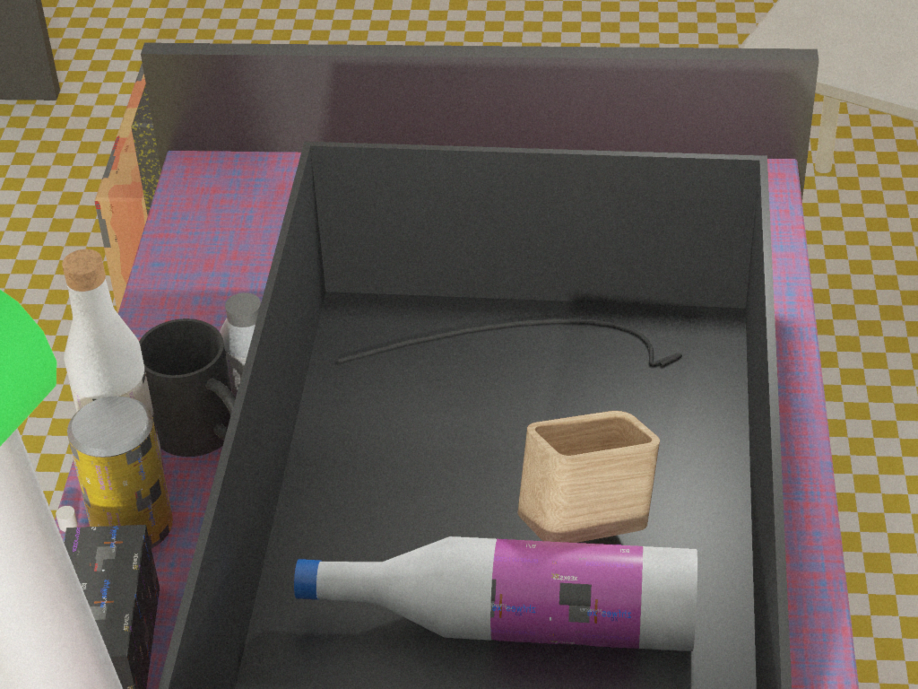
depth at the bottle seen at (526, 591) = 4.4 feet
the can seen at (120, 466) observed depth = 4.6 feet
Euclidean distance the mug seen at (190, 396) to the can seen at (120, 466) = 0.4 feet
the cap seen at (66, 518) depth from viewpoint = 4.9 feet
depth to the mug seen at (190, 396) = 5.0 feet
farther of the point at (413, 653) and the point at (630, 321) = the point at (630, 321)
